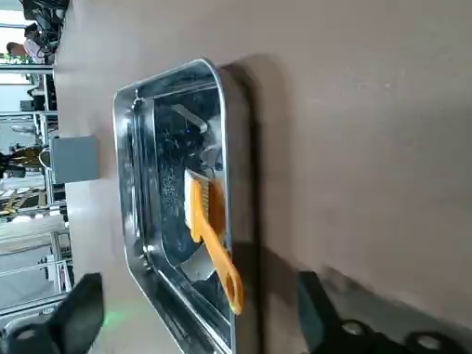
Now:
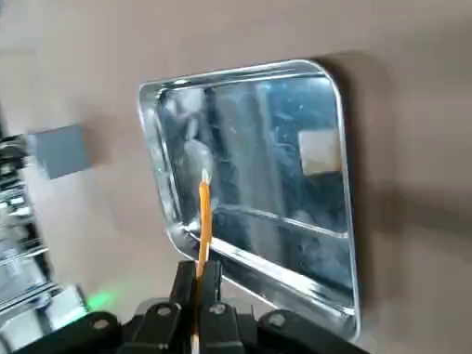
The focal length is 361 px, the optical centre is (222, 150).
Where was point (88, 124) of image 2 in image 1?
[98, 135]
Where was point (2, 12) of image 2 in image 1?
[63, 30]
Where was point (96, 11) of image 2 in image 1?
[107, 25]
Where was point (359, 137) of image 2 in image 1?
[263, 159]
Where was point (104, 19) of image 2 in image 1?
[111, 33]
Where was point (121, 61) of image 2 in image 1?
[118, 74]
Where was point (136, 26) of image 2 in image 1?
[127, 38]
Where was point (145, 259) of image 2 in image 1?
[123, 281]
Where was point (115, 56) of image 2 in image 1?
[115, 68]
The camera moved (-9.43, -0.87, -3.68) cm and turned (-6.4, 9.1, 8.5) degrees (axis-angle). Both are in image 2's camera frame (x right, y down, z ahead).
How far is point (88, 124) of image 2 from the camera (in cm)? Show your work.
In image 1: (98, 135)
Lens distortion: small
With the camera's turn undone = (98, 135) rotated by (6.4, -9.1, -8.5) degrees = (24, 116)
Parallax in x = 24 − 88 = -64 px
Pixels from centre = 24 − 222 = -198 px
Depth = (focal length × move right − pixels from centre × move ahead) ÷ parallax = (361 × (-9.43) − (-198) × (-3.68)) ÷ (-64) = (-3404.23 − 728.64) ÷ (-64) = -4132.87 ÷ (-64) = 64.6 cm
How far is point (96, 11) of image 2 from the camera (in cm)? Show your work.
In image 1: (107, 25)
Lens distortion: small
With the camera's turn undone = (107, 25) rotated by (6.4, -9.1, -8.5) degrees = (10, -8)
Parallax in x = 10 − 96 = -86 px
Pixels from centre = 10 − 222 = -212 px
Depth = (focal length × move right − pixels from centre × move ahead) ÷ parallax = (361 × (-9.43) − (-212) × (-3.68)) ÷ (-86) = (-3404.23 − 780.16) ÷ (-86) = -4184.39 ÷ (-86) = 48.7 cm
